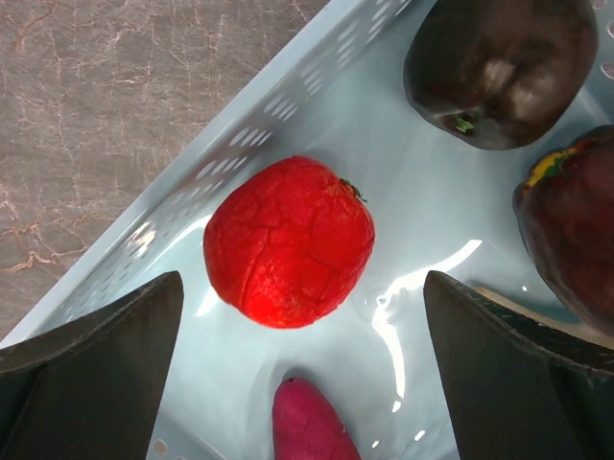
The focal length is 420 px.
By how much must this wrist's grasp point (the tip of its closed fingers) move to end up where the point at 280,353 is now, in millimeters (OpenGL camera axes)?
(-13, -46, -69)

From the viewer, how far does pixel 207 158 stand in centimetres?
11.9

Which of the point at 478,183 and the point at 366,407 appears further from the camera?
the point at 366,407

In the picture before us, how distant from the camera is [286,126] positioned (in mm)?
191

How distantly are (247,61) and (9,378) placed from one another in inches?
6.30

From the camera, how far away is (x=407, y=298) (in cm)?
20.9

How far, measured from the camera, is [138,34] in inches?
7.37

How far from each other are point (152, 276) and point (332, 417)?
11.6cm

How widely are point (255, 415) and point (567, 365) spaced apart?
7.54 inches

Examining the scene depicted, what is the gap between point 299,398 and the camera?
0.206 meters

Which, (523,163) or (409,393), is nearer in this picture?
(523,163)

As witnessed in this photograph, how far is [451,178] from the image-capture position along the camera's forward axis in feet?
0.635

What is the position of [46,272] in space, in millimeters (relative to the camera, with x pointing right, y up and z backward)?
(-137, -22, -217)

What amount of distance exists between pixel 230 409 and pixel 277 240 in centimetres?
13.3

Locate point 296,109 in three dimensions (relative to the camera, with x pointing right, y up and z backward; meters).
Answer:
(-0.005, 0.054, -0.186)

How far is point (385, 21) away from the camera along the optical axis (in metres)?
0.160

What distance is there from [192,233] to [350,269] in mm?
91

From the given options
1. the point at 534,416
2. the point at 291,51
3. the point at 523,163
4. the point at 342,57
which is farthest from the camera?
the point at 523,163

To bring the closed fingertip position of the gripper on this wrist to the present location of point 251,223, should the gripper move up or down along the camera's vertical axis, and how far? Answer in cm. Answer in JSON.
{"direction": "up", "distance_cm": 2.1}

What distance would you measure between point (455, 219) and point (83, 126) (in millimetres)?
183

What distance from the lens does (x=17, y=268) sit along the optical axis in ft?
0.711

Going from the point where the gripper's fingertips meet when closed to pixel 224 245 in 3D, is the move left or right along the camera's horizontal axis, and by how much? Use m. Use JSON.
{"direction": "left", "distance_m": 0.028}

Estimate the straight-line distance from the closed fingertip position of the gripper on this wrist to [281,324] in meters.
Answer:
0.019

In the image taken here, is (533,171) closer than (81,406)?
No

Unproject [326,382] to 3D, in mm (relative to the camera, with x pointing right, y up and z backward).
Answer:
(11, -82, -222)

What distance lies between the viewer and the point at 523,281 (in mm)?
203

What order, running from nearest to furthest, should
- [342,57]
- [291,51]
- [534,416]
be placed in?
[534,416] → [291,51] → [342,57]
